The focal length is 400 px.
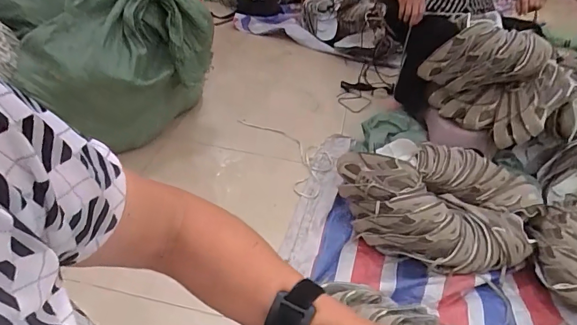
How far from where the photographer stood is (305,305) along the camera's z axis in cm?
32.4

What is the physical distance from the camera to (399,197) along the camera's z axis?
1.009m

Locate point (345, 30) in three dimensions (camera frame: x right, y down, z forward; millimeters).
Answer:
(316, -730, 2183)

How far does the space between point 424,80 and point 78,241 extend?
1198 mm

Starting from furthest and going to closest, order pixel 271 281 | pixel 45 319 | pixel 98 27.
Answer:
pixel 98 27 > pixel 271 281 > pixel 45 319

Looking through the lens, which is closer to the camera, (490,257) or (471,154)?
(490,257)

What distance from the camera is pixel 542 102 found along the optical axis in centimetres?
113.7

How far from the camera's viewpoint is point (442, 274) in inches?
40.03

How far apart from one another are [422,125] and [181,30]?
2.790 feet

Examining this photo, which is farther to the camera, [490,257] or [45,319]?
[490,257]

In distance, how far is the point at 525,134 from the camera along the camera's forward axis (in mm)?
1167

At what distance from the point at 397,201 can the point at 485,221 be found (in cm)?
24.0

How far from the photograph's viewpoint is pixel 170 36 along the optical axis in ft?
3.830

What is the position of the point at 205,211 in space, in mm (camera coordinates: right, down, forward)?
(-77, 45, 366)

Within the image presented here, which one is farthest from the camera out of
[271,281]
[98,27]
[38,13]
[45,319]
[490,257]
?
[38,13]

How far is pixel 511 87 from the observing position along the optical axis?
3.774 feet

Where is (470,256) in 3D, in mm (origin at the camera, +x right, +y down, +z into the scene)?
(456, 234, 989)

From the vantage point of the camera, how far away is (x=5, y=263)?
7.55 inches

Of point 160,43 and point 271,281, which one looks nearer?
point 271,281

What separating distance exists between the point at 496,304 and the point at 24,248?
3.503ft

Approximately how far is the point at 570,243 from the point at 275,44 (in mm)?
1710

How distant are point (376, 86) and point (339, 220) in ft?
2.908

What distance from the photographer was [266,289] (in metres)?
0.336
